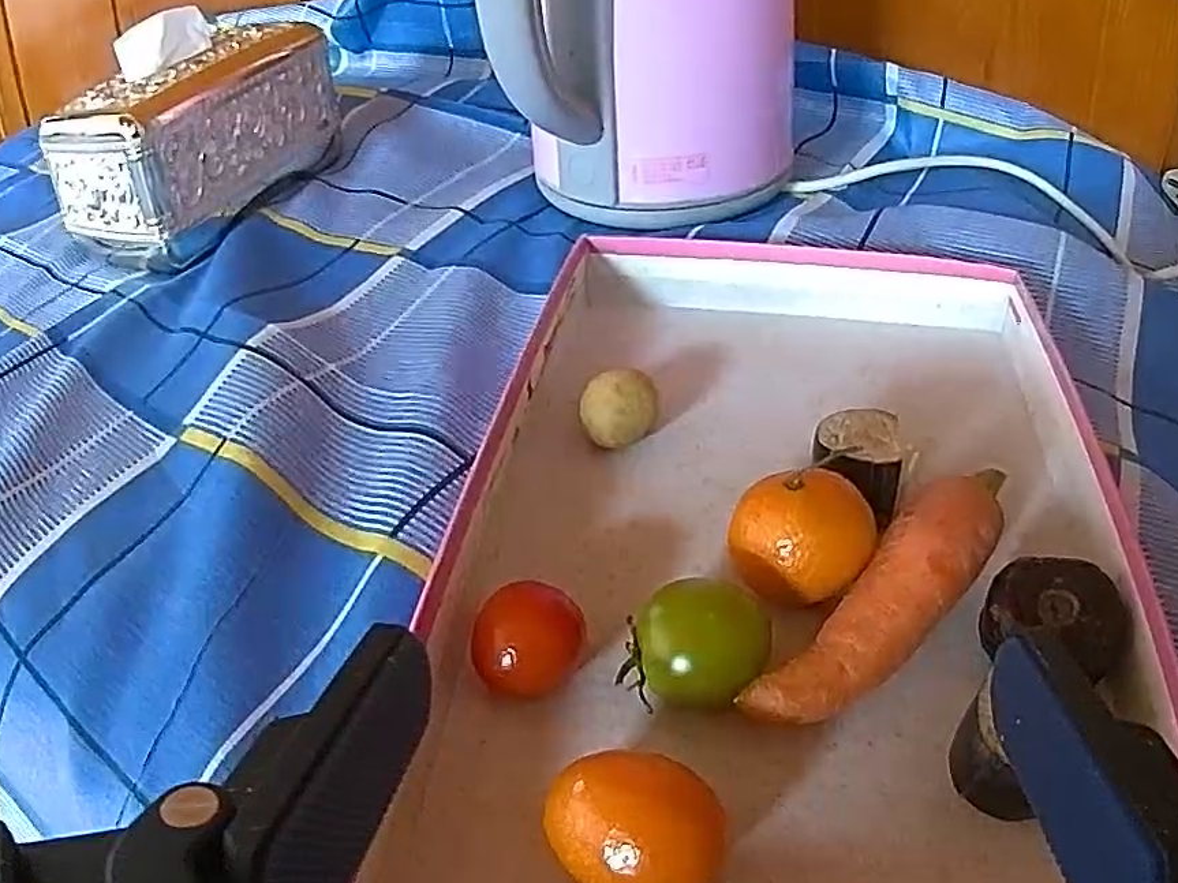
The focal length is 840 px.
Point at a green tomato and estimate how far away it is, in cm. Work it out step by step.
Pixel: (703, 632)
Endpoints: (632, 626), (767, 659)
Size in pixels = sqrt((767 - 632)**2 + (659 - 626)**2) = 139 px
Physical size ~ 3.3 cm
Distance from the camera = focal length * physical size / size in pixels = 840 * 3.3 / 139 = 19.9 cm
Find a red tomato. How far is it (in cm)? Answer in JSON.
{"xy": [528, 632], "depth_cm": 19.8}
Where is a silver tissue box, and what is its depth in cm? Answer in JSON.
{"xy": [157, 157], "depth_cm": 36.1}
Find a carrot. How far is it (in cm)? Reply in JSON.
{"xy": [946, 534], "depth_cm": 22.1}
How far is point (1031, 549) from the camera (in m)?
0.252
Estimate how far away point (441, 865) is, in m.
0.167
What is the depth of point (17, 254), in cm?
41.6
